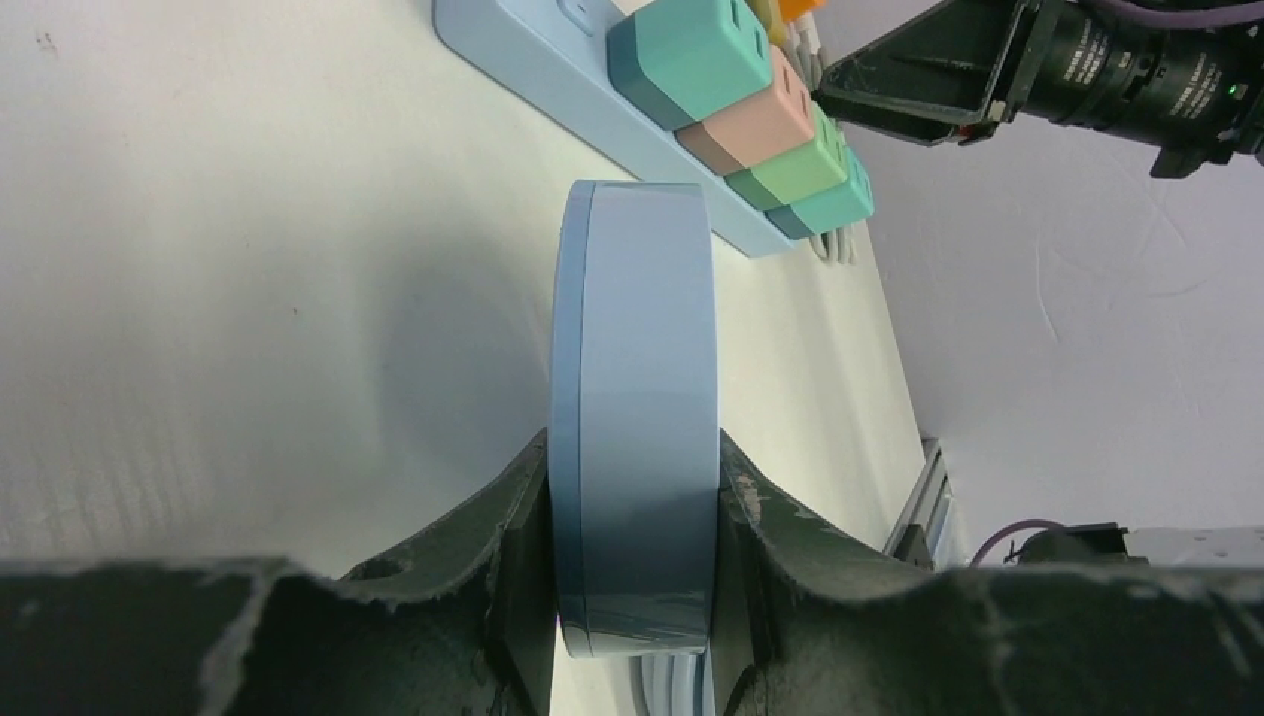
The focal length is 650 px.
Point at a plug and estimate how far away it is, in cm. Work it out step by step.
Location: (765, 126)
Edge pixels: (709, 168), (802, 82)
Size in the image = √((802 - 709)² + (168 - 82)²) = 127 px
Real size ≈ 4.9 cm
Distance = focal length · real size / size in the image = 650 · 4.9 / 127 = 25.1 cm
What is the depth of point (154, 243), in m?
0.124
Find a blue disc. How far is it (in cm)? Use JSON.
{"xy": [634, 409], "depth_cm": 10.3}
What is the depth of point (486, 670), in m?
0.071
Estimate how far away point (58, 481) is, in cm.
10.5
